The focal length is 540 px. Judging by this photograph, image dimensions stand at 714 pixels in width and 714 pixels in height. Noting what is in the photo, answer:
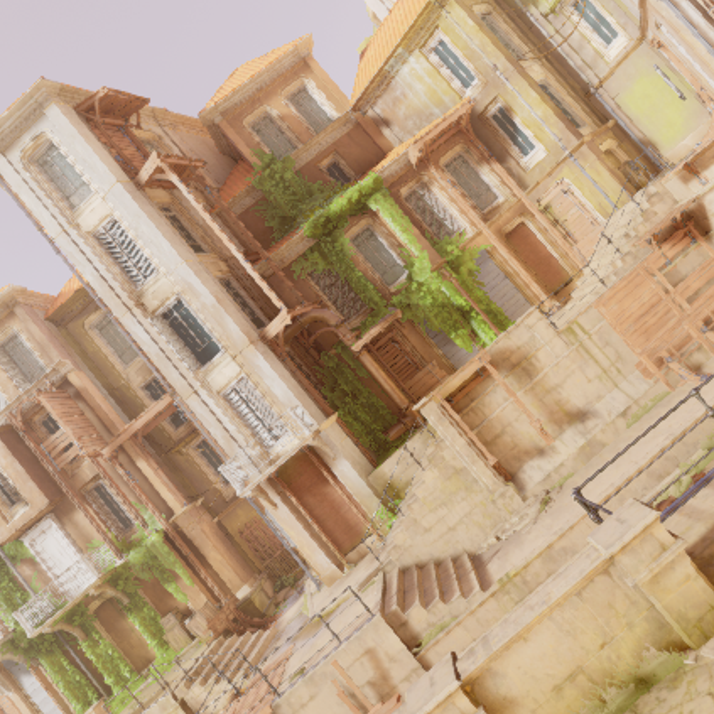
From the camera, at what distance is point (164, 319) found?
20.6m

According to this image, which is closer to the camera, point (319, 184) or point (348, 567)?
point (348, 567)

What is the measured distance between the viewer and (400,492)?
62.4 ft

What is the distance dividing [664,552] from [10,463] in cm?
2624

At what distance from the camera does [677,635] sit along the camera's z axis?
4827 mm

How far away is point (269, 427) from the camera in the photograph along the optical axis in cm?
1832

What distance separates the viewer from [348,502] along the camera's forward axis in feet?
62.1

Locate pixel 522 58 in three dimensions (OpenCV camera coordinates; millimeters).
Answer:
(7139, -12825, 22580)

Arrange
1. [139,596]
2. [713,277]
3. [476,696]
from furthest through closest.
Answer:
[139,596] > [713,277] > [476,696]

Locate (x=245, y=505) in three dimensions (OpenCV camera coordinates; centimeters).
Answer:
(-501, 677, 2518)

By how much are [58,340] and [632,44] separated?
27.5m

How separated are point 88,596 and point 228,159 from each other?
21.5 metres

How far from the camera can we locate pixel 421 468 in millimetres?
17581

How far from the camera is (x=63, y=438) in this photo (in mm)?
24543

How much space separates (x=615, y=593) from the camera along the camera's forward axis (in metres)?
4.89

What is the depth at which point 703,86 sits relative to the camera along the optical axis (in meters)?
18.0

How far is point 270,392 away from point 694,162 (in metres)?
15.3

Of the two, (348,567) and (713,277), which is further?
(348,567)

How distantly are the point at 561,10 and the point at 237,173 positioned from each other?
1582 cm

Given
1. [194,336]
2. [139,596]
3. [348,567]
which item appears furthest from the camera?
[139,596]

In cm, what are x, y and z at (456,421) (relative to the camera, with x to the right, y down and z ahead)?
(313, 197, 1657)

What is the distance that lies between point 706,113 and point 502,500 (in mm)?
17022

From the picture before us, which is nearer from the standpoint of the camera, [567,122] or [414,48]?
[567,122]
